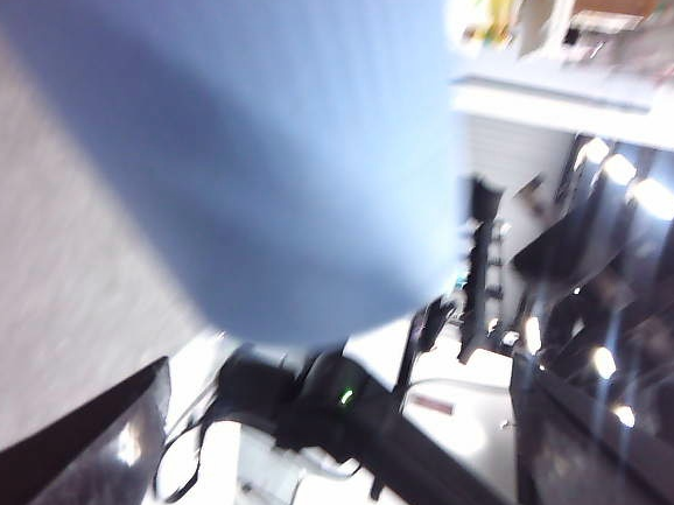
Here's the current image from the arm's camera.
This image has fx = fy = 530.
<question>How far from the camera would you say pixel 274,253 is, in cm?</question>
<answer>14.2 cm</answer>
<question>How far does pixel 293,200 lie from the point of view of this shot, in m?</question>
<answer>0.132 m</answer>
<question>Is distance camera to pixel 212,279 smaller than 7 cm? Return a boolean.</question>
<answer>false</answer>
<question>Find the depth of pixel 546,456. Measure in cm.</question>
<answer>10.6 cm</answer>
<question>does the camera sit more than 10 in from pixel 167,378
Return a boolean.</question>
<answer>false</answer>
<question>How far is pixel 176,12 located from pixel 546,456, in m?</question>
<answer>0.116 m</answer>
